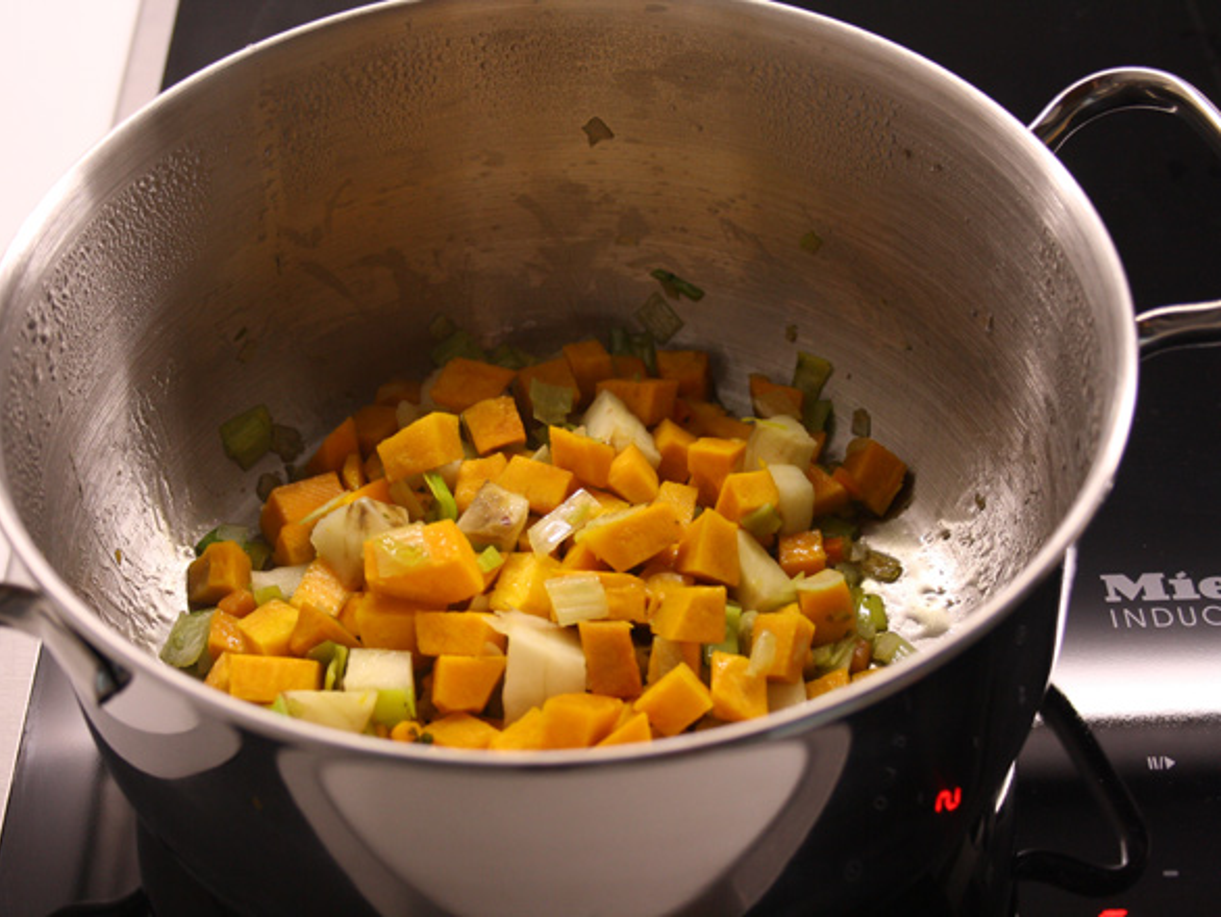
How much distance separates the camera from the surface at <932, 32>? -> Approx. 57.7cm.
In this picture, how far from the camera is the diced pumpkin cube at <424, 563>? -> Approx. 45.3cm.
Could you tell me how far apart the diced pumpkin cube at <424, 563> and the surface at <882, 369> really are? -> Approx. 14.1cm.
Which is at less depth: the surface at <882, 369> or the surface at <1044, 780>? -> The surface at <1044, 780>.
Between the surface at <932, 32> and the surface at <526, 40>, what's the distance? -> Approx. 15.0cm.
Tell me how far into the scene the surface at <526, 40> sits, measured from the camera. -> Approx. 49.2cm.
